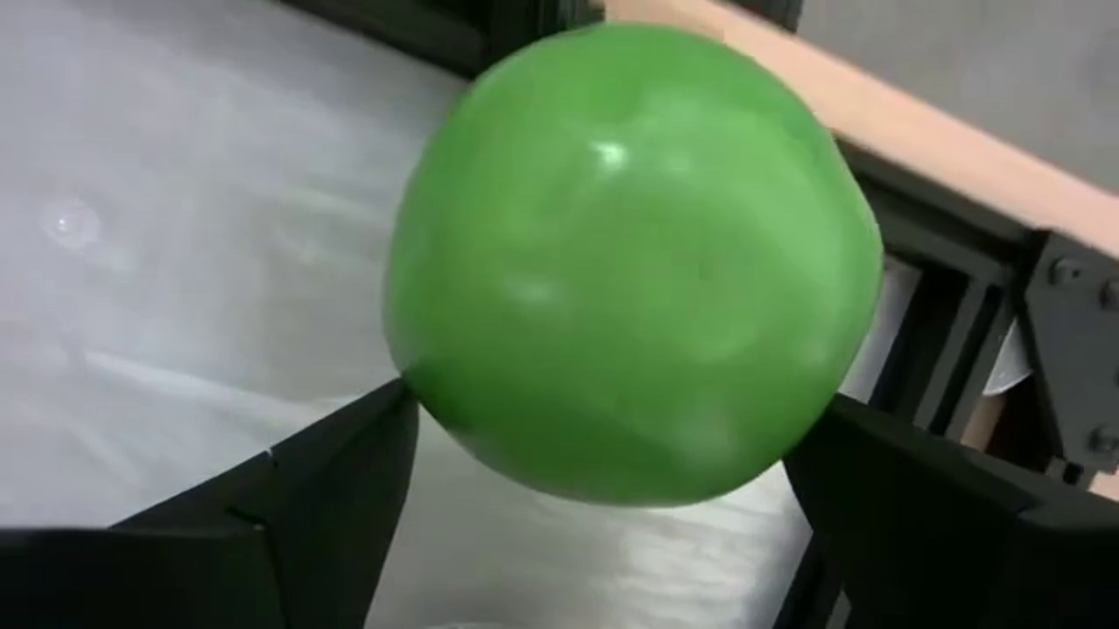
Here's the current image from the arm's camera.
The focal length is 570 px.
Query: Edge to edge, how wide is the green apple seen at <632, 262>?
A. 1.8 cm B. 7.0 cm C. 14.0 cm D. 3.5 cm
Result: B. 7.0 cm
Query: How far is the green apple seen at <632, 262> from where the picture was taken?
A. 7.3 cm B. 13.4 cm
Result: A. 7.3 cm
